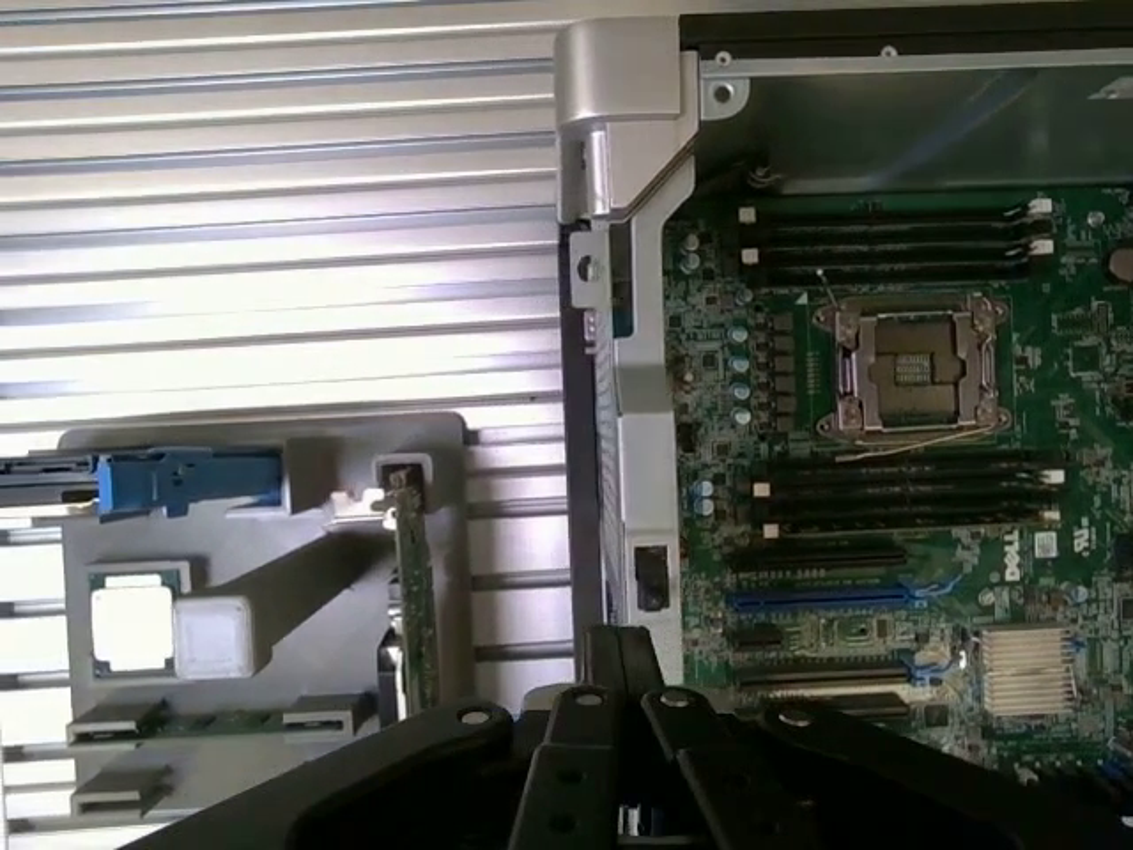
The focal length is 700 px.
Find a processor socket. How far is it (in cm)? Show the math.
Pixel: (914, 358)
Edge pixels: (834, 371), (995, 366)
Size in pixels = √((995 - 834)² + (371 - 366)²) = 161 px
Real size ≈ 8.4 cm
Distance = focal length · real size / size in pixels = 700 · 8.4 / 161 = 36.5 cm
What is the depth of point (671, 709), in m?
0.11
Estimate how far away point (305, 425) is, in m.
0.38
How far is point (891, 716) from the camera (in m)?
0.36
